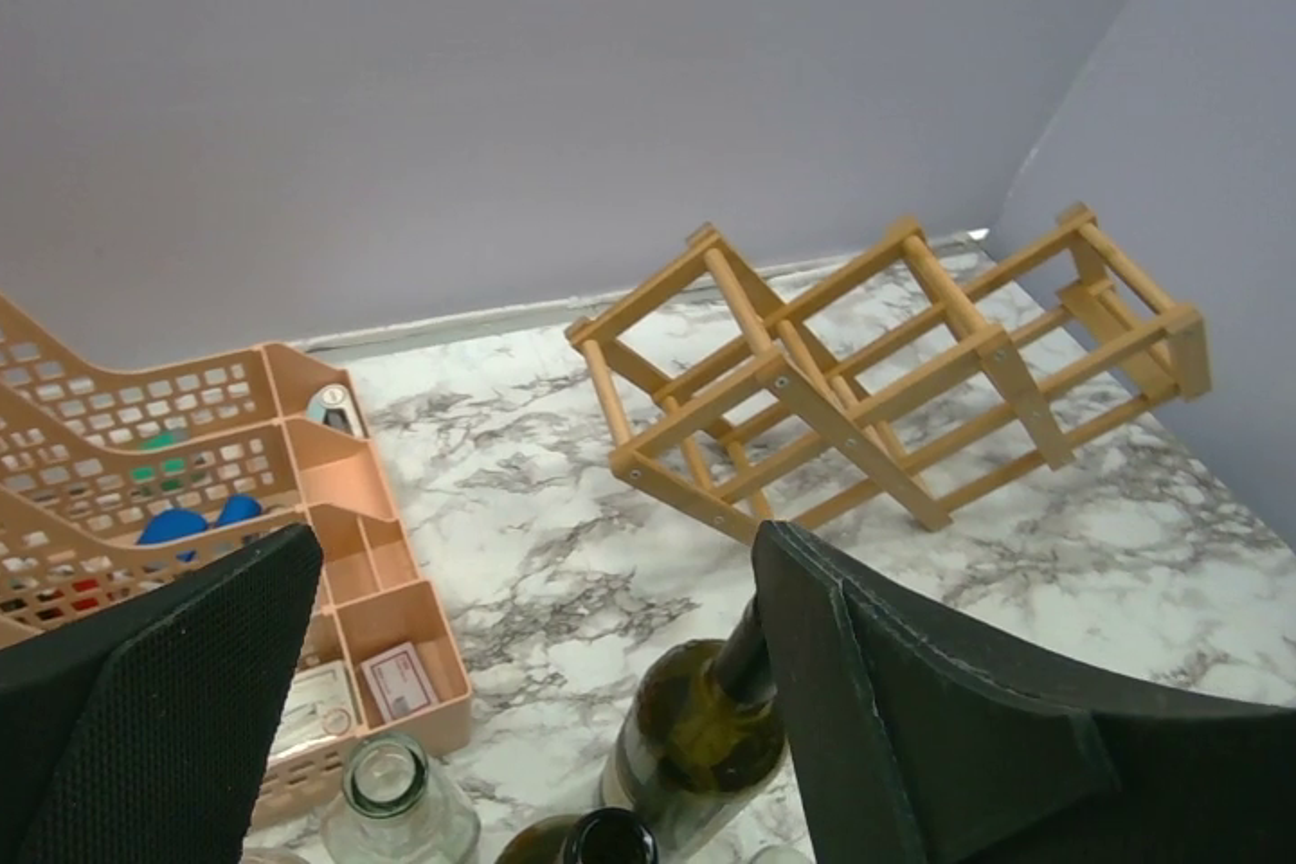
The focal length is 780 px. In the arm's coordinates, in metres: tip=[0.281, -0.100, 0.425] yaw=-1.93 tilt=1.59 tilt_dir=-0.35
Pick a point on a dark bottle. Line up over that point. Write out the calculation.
Dark bottle: pixel (578, 828)
Where the gripper would land: below the picture
Gap right in the picture ≈ 0.023 m
Gap up in the picture ≈ -0.019 m (as if seen from straight overhead; perspective puts the point's pixel above the landing spot)
Picture right, in the arm's axes = (cos(yaw), sin(yaw)) = (cos(-1.93), sin(-1.93)) = (-0.352, -0.936)
Picture up, in the arm's axes = (-sin(yaw), cos(yaw)) = (0.936, -0.352)
Move = gap right × picture right + gap up × picture up = 0.023 × (-0.352, -0.936) + (-0.019) × (0.936, -0.352) = (-0.026, -0.015) m
Target = tip + move = (0.281, -0.100) + (-0.026, -0.015) = (0.255, -0.115) m
Length of the move = √((-0.026)² + (-0.015)²) = 0.030 m
Lined up before moving (within 0.02 m)? 0.030 ≥ 0.02, so no
